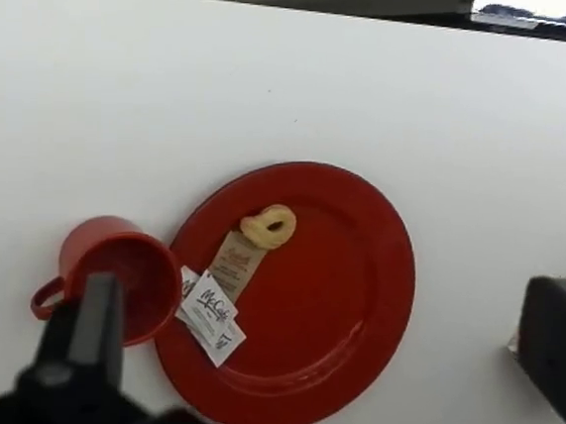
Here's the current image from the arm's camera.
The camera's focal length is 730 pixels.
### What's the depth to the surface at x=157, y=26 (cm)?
58.6

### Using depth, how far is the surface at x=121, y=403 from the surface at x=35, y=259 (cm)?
51.1

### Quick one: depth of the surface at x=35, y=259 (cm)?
58.3

